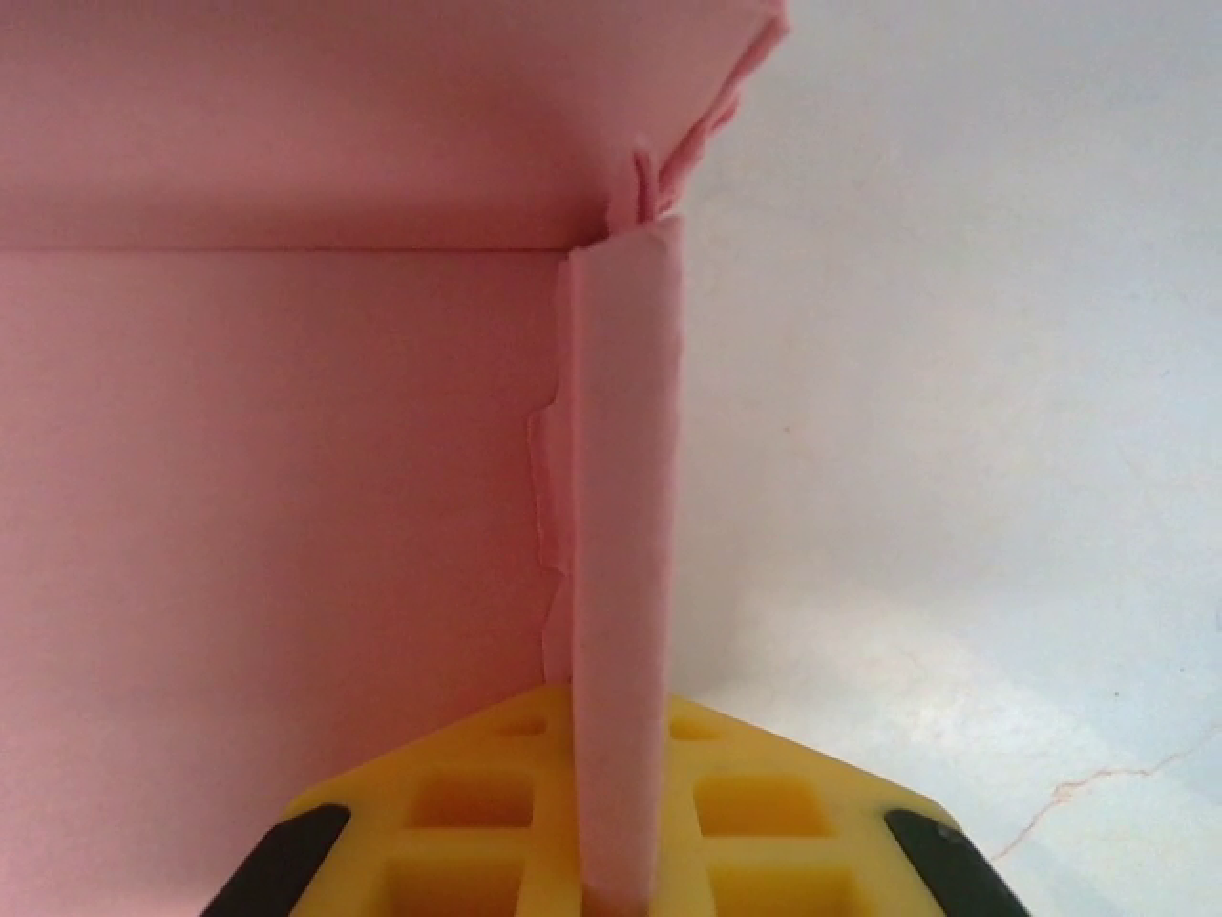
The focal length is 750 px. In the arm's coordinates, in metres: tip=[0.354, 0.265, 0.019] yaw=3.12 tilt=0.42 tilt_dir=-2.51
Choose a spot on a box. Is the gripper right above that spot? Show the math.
Box: pixel (621, 497)
Going straight down, the gripper lands at: (610, 714)
Error right in the image ≈ -0.014 m
Error up in the image ≈ 0.041 m
Image right, in the arm's axes = (cos(yaw), sin(yaw)) = (cos(3.12), sin(3.12)) = (-1.000, 0.022)
Image up, in the arm's axes = (-sin(yaw), cos(yaw)) = (-0.022, -1.000)
Move = error right * image right + error up * image up = -0.014 * (-1.000, 0.022) + 0.041 * (-0.022, -1.000) = (0.013, -0.041) m
Goal = tip + move = (0.354, 0.265) + (0.013, -0.041) = (0.367, 0.224) m
Length of the move = sqrt(0.013^2 + (-0.041)^2) = 0.043 m
Lined up (within 0.02 m)? 0.043 >= 0.02, so no
